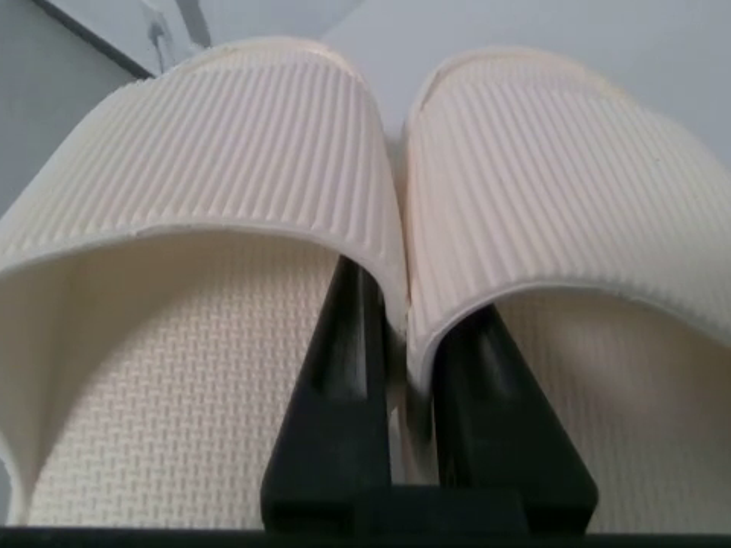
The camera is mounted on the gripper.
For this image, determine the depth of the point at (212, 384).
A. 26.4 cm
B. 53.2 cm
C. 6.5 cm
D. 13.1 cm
D
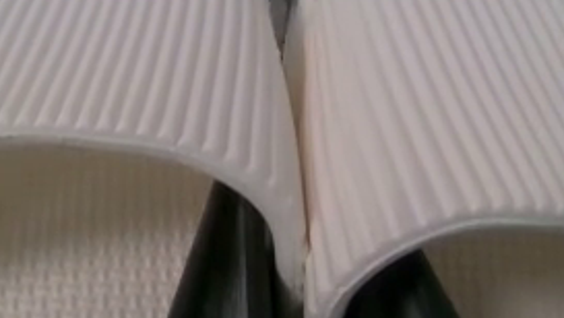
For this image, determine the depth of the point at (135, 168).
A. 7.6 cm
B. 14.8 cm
B
